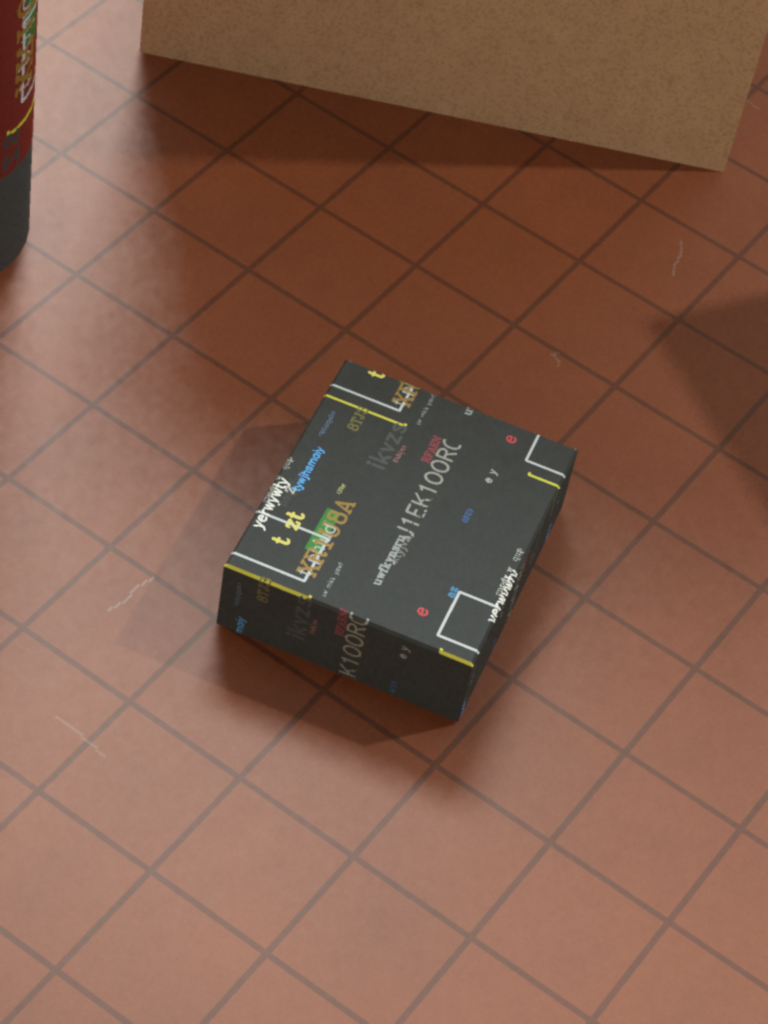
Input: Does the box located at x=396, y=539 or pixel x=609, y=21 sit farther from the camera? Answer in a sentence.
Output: Comparing the box located at x=396, y=539 with pixel x=609, y=21, the object at greater depth is pixel x=609, y=21.
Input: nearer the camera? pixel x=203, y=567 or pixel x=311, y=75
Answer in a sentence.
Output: Between pixel x=311, y=75 and pixel x=203, y=567, the nearer to the camera turns out to be pixel x=203, y=567.
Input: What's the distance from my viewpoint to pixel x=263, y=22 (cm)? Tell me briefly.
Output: The photo places pixel x=263, y=22 at a depth of 87.9 centimeters.
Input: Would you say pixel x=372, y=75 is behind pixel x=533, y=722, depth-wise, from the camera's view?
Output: yes
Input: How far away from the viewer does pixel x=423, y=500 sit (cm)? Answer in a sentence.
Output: Seen from the camera, pixel x=423, y=500 lies at a depth of 75.3 centimeters.
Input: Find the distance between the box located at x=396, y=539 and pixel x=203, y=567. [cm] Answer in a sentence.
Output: Measured in 3D, the distance from the box located at x=396, y=539 to pixel x=203, y=567 is 5.9 centimeters.
